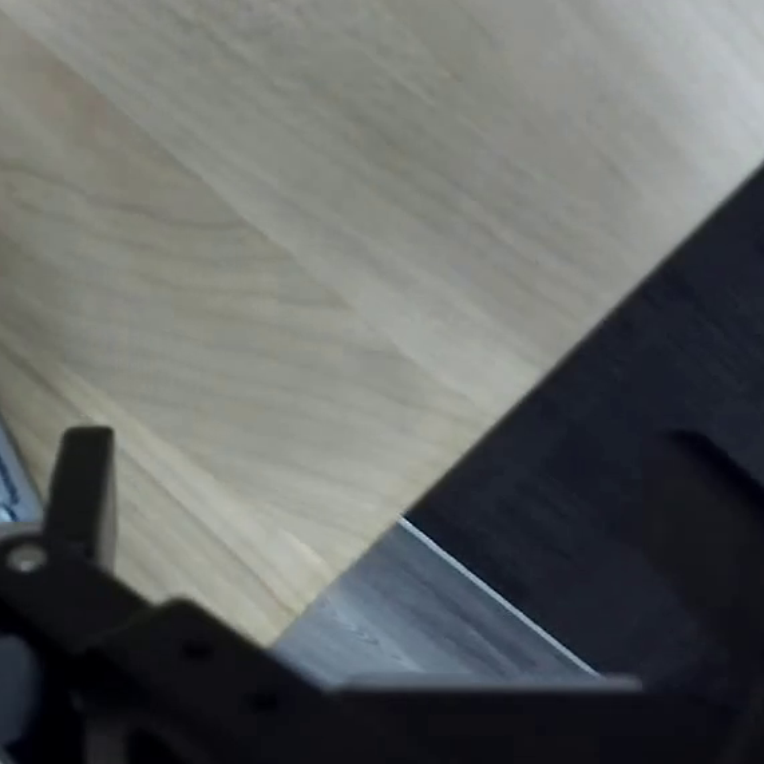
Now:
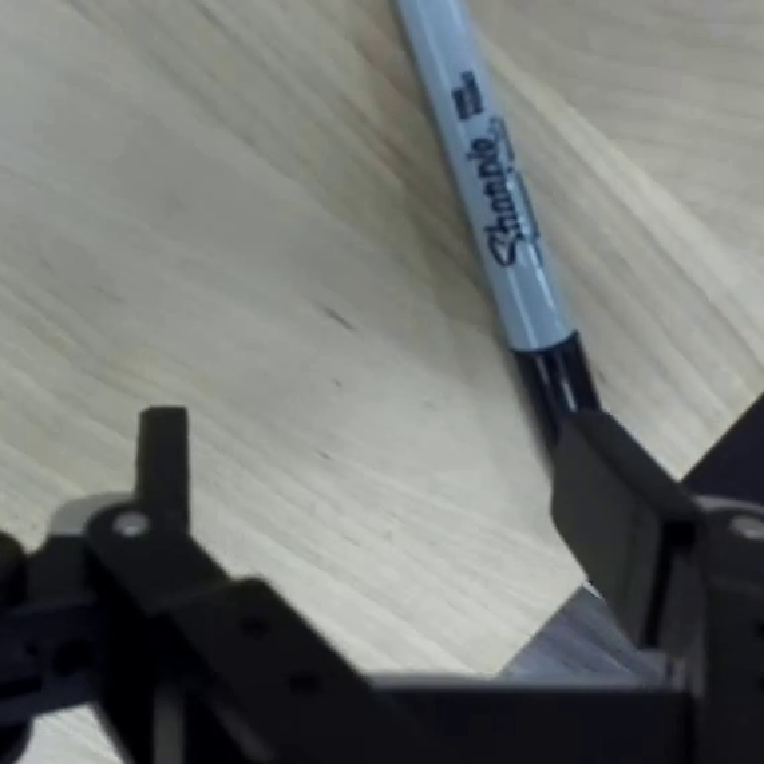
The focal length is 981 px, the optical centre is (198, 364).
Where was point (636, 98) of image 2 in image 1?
[132, 360]
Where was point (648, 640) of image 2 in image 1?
on the gripper
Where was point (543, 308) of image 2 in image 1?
hidden
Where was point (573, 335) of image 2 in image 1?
hidden
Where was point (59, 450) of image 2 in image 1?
out of view
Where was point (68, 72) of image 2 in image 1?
out of view
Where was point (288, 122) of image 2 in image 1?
out of view
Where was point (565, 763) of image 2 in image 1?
on the gripper
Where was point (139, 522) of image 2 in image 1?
on the gripper
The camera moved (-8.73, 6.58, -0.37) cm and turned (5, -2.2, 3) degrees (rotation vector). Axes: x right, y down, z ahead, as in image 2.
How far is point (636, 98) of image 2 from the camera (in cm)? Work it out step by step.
In image 1: (132, 360)
Lens distortion: small
With the camera's turn undone = (132, 360) rotated by (-5, 2.2, -3) degrees = (172, 448)
Shift in x = 172 - 636 = -464 px
Pixels from centre = 172 - 198 = -26 px
Depth = (focal length × move right - pixels from centre × move ahead) / shift = (981 × (-8.73) - (-26) × (-0.37)) / (-464) = (-8564.13 - 9.62) / (-464) = -8573.75 / (-464) = 18.5 cm
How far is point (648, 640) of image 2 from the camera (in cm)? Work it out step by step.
In image 1: it moves with the camera, so can't triangulate
Estimated depth ≈ 13.5 cm
